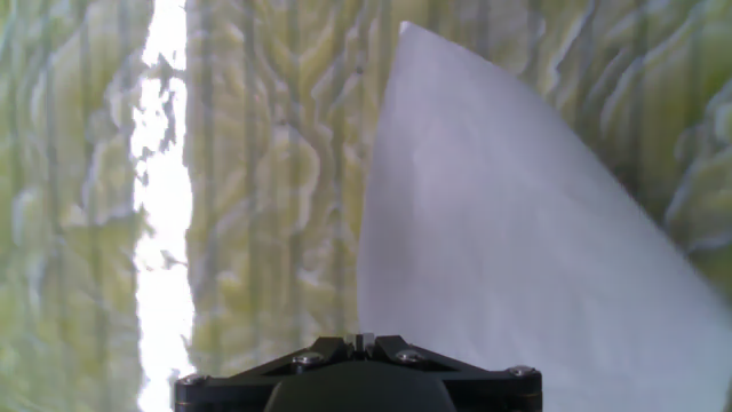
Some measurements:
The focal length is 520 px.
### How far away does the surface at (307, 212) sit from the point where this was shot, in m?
Around 0.475 m.

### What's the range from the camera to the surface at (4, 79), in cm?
Depth: 57.1 cm.

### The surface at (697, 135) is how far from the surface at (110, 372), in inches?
The distance is about 24.4 in.

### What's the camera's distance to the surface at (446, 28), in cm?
That's 41.1 cm.

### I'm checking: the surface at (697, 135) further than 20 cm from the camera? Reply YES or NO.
YES.

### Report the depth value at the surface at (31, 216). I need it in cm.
It's roughly 59.1 cm from the lens.

